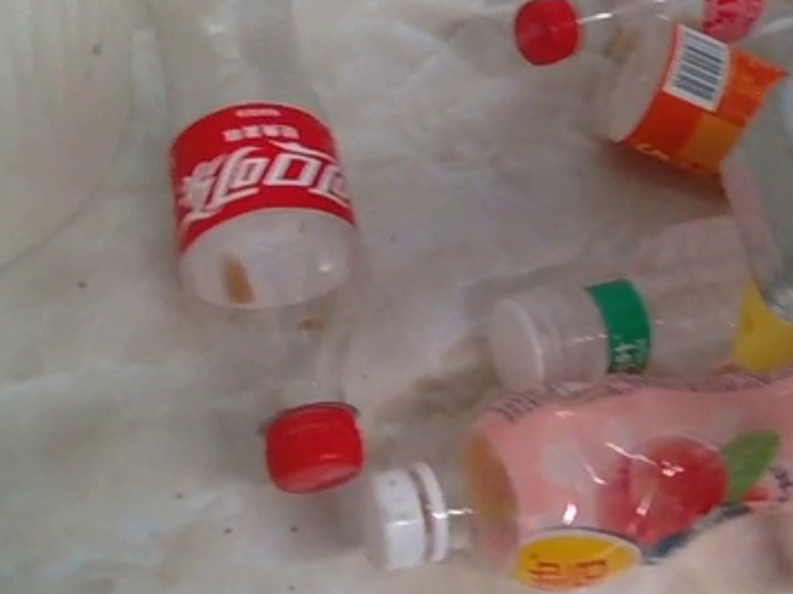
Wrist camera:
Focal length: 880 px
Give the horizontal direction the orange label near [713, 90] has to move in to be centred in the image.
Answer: Left.
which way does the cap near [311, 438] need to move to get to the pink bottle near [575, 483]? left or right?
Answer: Right.
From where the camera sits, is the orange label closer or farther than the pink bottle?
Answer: Farther.
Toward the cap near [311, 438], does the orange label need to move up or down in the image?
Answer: Down.
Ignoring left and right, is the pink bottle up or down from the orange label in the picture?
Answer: Down.
